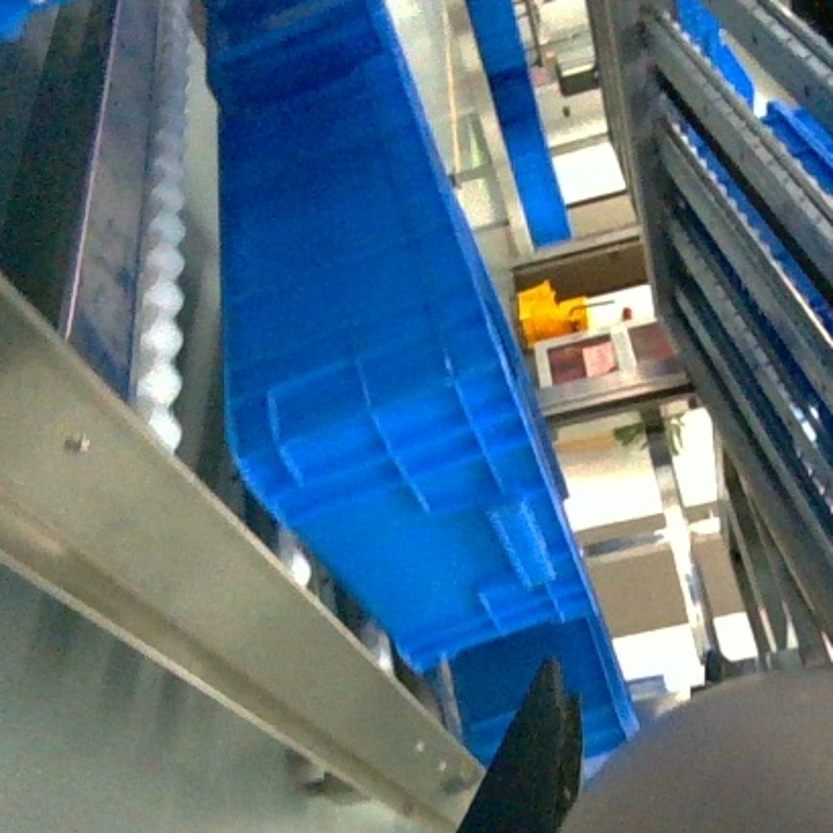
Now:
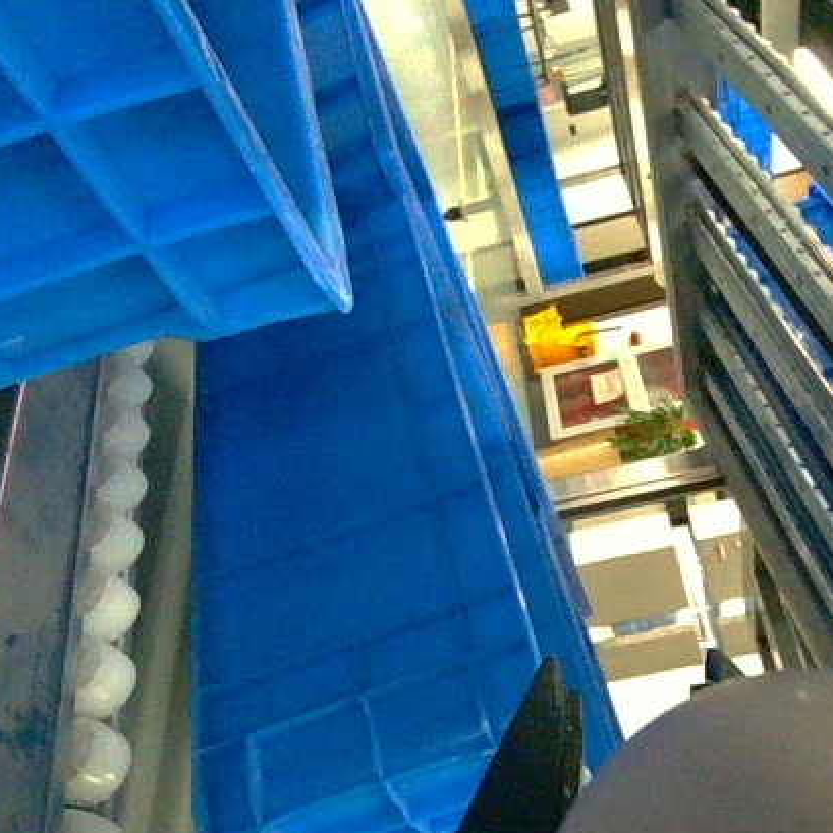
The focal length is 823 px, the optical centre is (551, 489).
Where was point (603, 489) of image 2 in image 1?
[584, 396]
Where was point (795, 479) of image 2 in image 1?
[754, 368]
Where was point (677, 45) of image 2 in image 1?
out of view
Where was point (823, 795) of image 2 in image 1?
on the gripper
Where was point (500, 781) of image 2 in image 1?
on the gripper
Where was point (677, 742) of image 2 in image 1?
on the gripper
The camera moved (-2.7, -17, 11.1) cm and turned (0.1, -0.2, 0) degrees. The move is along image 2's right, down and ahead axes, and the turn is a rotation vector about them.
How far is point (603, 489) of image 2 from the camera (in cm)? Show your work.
Same point in image 1: (584, 396)
Lens distortion: small
Corrected for the turn = (584, 396) rotated by (-0.1, 0.2, 0) degrees = (587, 397)
Parallax in y = 397 - 489 = -92 px
Pixels from centre = 397 - 489 = -92 px
Depth = (focal length × move down - pixels from centre × move ahead) / parallax = (823 × (-17) - (-92) × 11.1) / (-92) = (-13991 - (-1021.2)) / (-92) = -12969.8 / (-92) = 141.0 cm
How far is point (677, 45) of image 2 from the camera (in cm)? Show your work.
Same point in image 1: out of view, so can't triangulate
Depth by eye ≈ 101.1 cm
